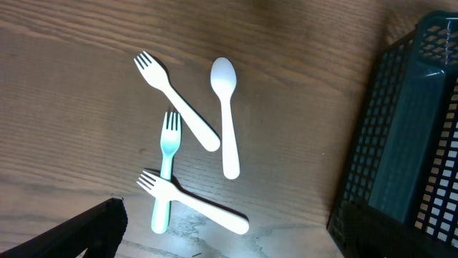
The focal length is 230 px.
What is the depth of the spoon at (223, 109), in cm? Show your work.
Real size ≈ 15.9 cm
Edge pixels: (222, 57), (226, 177)
Size in pixels = √((226 - 222)² + (177 - 57)²) = 120 px
Depth = focal length · real size / size in pixels = 230 · 15.9 / 120 = 30.5 cm
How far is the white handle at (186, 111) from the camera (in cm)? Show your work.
Real size ≈ 10.2 cm
Edge pixels: (169, 88), (216, 149)
Size in pixels = √((216 - 169)² + (149 - 88)²) = 77 px
Depth = focal length · real size / size in pixels = 230 · 10.2 / 77 = 30.5 cm
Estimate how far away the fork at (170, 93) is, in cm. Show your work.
Real size ≈ 16.1 cm
Edge pixels: (137, 55), (218, 147)
Size in pixels = √((218 - 137)² + (147 - 55)²) = 123 px
Depth = focal length · real size / size in pixels = 230 · 16.1 / 123 = 30.1 cm
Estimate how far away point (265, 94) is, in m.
0.313
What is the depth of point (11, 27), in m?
0.299
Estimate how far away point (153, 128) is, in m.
0.309
